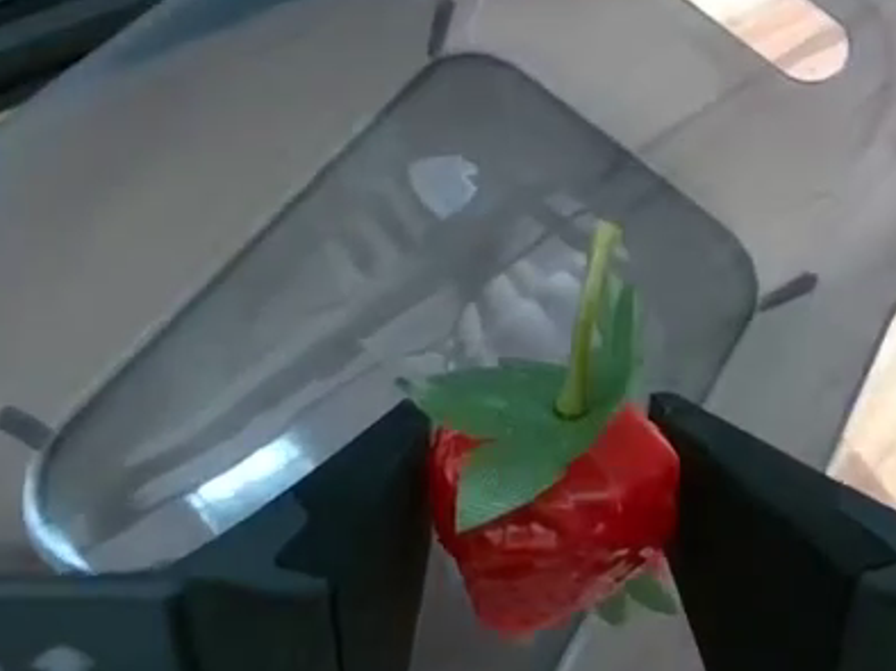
- depth of the red strawberry @ (560, 496): 8.5 cm
